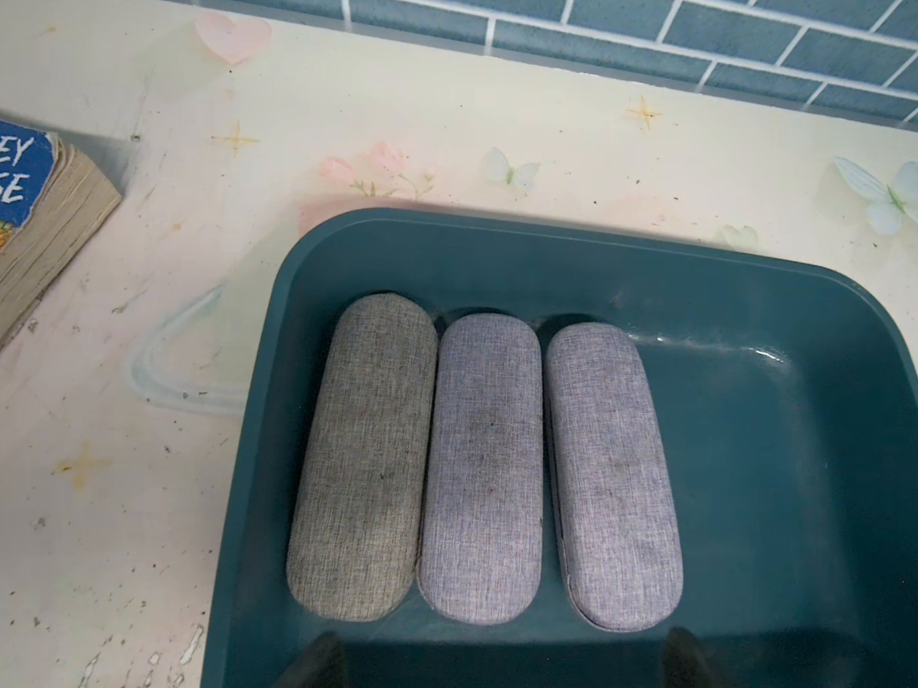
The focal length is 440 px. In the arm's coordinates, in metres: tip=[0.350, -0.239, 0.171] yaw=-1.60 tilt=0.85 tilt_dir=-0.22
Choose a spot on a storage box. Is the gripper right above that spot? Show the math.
Storage box: at (774, 439)
Going straight down, the gripper lands at: (449, 590)
Error right in the picture ≈ 0.220 m
Error up in the picture ≈ 0.082 m
Picture right, in the arm's axes = (cos(yaw), sin(yaw)) = (cos(-1.60), sin(-1.60)) = (-0.029, -1.000)
Picture up, in the arm's axes = (-sin(yaw), cos(yaw)) = (1.000, -0.029)
Move = error right × picture right + error up × picture up = 0.220 × (-0.029, -1.000) + 0.082 × (1.000, -0.029) = (0.076, -0.222) m
Target = tip + move = (0.350, -0.239) + (0.076, -0.222) = (0.426, -0.461) m
Distance to move = √(0.076² + (-0.222)²) = 0.235 m
Lined up (within 0.02 m)? 0.235 ≥ 0.02, so no
